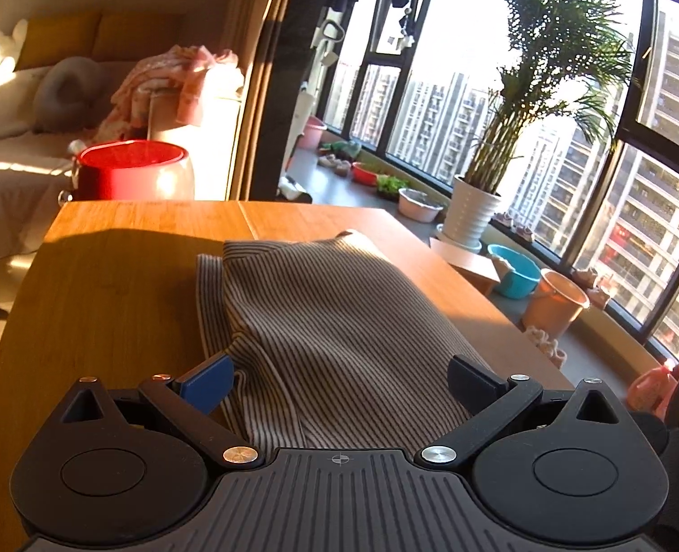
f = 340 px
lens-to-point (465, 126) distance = 2.28 m.
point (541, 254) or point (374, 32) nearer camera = Point (541, 254).
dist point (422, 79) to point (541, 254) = 1.82 m.
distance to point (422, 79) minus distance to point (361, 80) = -0.66 m.
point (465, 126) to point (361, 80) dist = 1.51 m.
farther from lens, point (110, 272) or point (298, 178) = Point (298, 178).
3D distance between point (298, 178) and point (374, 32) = 1.92 m.
